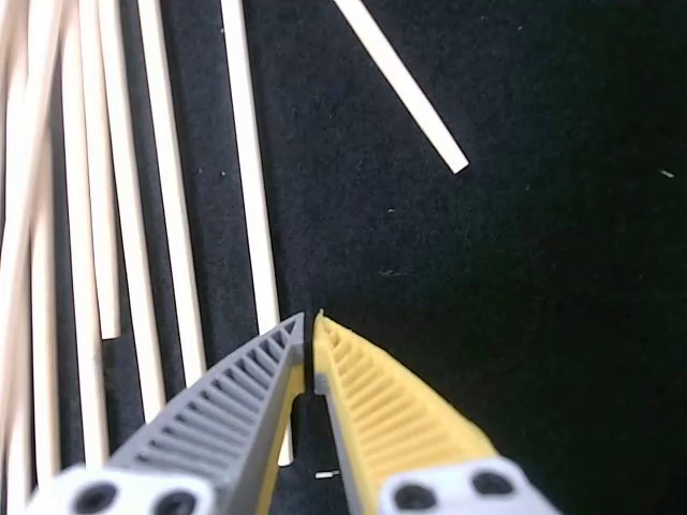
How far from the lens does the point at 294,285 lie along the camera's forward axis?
143mm

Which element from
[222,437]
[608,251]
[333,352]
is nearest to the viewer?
[222,437]

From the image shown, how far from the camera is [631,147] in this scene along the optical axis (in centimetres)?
13.6

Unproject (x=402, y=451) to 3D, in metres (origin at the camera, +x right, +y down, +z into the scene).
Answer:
(0.012, 0.033, 0.080)

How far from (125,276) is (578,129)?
138mm

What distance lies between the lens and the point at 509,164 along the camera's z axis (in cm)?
13.9

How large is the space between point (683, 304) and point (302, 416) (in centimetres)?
11.0

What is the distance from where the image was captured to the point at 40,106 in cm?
14.8

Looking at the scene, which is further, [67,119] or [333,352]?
[67,119]

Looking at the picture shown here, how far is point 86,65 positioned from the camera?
14.9cm

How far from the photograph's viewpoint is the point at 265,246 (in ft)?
0.468

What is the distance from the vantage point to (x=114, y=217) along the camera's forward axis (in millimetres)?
148

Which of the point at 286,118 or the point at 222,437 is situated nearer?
the point at 222,437

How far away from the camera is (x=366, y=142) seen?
14.2 cm

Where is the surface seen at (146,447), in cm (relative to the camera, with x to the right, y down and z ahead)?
(-3.0, 3.2, 8.0)

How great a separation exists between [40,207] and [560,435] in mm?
165

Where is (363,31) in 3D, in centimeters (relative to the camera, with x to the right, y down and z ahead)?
(0.9, -6.4, 14.3)

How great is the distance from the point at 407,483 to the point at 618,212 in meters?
0.105

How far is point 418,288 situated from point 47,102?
12.5 cm

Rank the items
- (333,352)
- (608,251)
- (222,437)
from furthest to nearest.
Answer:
(608,251), (333,352), (222,437)

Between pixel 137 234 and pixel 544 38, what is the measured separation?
0.429 ft

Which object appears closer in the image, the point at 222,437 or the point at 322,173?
the point at 222,437

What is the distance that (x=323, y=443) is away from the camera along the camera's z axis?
14.2cm
